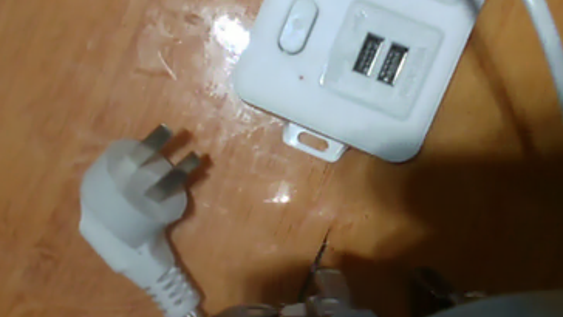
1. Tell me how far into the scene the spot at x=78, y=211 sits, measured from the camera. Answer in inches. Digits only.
10.9
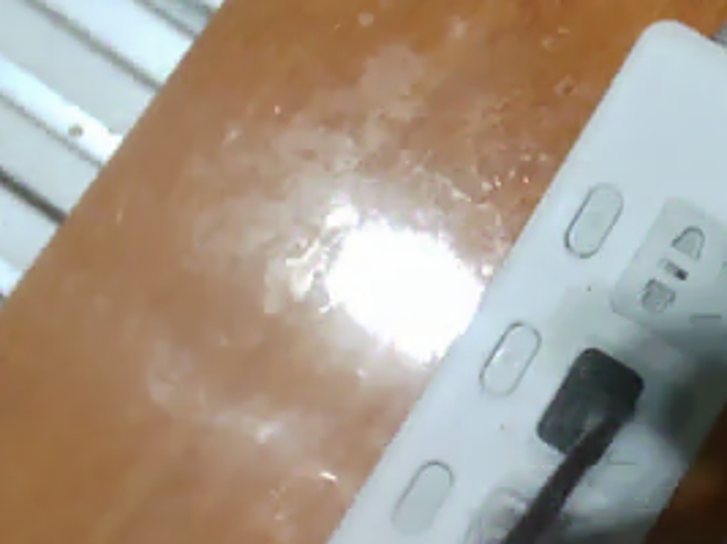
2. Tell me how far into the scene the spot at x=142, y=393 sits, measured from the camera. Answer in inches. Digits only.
14.1
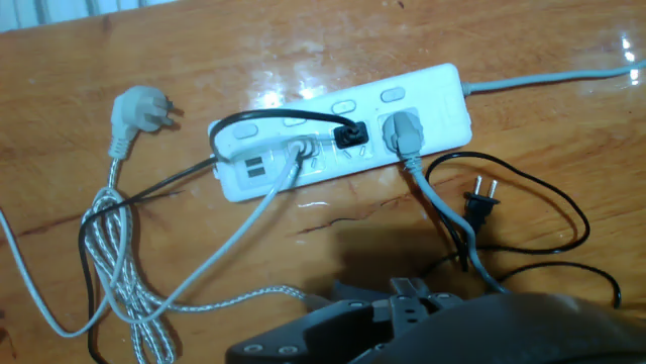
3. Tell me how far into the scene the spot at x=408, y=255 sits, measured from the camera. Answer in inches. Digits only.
16.3
